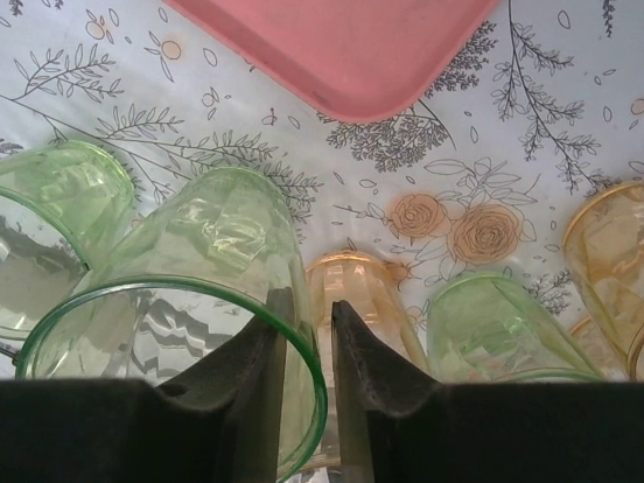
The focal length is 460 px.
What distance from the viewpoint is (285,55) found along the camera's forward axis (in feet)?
0.674

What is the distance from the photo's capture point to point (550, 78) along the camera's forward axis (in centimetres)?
21.4

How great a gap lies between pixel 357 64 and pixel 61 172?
0.136m

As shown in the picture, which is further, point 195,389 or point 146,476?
point 195,389

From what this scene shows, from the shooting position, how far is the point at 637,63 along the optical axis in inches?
8.27

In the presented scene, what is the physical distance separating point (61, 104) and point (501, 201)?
0.747 feet

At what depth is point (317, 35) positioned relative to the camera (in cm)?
20.2

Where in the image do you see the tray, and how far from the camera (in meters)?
[335, 19], 0.198 meters

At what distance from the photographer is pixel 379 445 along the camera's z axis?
0.050 meters

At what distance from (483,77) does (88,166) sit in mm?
187

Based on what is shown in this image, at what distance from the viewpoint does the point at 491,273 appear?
0.875 feet

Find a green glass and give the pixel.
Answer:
[207,263]

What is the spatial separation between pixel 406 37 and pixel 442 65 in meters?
0.021

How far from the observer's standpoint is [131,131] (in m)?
0.226

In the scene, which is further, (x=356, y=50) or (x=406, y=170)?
(x=406, y=170)

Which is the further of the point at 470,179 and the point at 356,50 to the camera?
the point at 470,179

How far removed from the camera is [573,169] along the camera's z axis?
0.776ft

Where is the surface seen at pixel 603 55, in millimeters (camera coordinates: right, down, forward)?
(127, -84, 208)

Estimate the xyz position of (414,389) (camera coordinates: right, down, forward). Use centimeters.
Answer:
(1.5, 2.4, 7.6)
